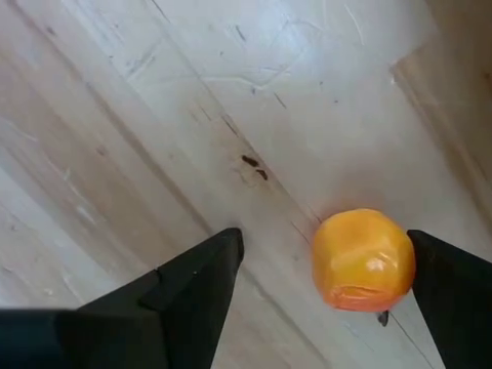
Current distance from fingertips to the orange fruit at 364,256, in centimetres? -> 2.2 cm
